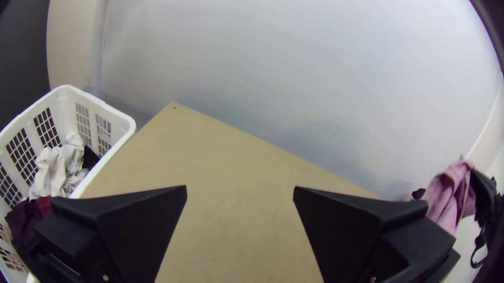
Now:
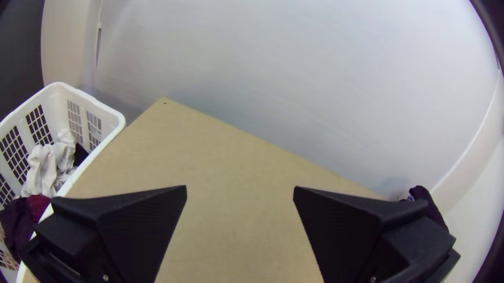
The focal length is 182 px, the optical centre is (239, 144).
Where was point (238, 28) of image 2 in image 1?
[245, 33]
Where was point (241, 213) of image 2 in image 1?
[250, 214]
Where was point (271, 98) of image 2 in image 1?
[277, 102]
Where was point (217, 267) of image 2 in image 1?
[227, 265]
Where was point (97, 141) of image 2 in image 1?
[107, 144]
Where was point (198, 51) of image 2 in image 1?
[206, 55]
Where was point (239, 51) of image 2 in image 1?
[246, 56]
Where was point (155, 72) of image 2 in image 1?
[162, 75]
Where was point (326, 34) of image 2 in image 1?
[331, 39]
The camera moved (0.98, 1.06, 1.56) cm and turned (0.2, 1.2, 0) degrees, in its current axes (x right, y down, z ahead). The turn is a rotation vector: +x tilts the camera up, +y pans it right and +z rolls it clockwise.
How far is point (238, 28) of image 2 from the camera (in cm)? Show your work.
Match in image 1: (245, 33)
Lens distortion: too large to triangulate
Depth by eye: about 40.4 cm
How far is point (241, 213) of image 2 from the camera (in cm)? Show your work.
Match in image 1: (250, 214)
Lens distortion: small
With the camera's turn undone = (250, 214) rotated by (-0.2, -1.2, 0) degrees = (246, 215)
Shift in x = 246 - 241 = 5 px, too small to triangulate
Depth by eye: about 32.3 cm
